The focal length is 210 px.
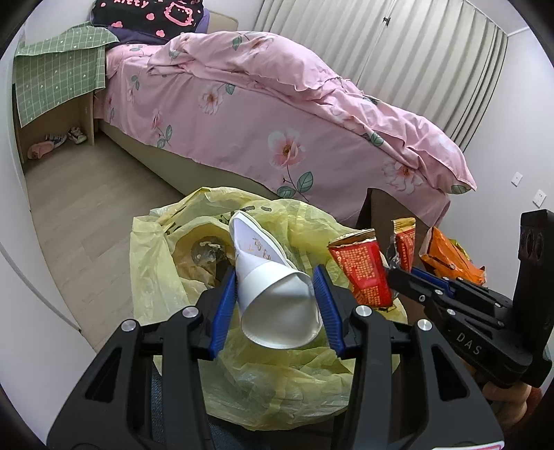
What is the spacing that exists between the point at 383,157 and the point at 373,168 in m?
0.04

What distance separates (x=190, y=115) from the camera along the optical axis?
63.7 cm

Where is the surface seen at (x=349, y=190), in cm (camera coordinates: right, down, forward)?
(19.7, -8.0, 53.2)

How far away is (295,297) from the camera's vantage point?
0.11 m

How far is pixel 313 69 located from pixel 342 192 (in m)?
0.33

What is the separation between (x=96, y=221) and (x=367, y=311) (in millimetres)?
979

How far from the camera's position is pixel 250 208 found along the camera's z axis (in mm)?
220

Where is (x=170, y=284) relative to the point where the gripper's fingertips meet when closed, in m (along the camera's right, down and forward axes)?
(-0.075, 0.011, 0.006)

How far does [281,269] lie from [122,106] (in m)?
1.21

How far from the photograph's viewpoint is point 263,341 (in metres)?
0.11

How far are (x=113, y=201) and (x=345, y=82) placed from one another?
1103 millimetres

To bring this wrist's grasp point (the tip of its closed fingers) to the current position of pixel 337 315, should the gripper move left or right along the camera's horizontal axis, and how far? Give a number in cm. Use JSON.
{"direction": "right", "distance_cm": 2.5}

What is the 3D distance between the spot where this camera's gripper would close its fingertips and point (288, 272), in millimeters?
27

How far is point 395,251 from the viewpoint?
0.499ft

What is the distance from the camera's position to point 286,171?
58.5 centimetres

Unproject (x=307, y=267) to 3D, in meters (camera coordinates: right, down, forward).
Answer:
(0.040, 0.057, 0.255)

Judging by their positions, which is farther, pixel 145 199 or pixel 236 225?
pixel 145 199

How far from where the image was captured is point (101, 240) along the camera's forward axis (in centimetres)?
62.2

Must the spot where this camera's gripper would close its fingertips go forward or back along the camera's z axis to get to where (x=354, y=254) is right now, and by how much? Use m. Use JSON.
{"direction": "forward", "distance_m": 0.035}

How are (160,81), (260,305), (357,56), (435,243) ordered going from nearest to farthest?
(260,305)
(435,243)
(160,81)
(357,56)

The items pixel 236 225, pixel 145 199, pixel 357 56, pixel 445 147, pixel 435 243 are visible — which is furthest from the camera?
pixel 357 56

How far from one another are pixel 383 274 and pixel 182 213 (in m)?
0.18

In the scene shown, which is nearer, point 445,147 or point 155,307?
point 155,307

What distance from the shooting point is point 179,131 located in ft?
2.27

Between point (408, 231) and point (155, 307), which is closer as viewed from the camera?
point (155, 307)

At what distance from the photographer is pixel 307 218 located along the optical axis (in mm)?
249

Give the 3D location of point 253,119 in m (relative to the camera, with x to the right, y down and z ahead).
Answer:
(-0.061, -0.288, 0.554)
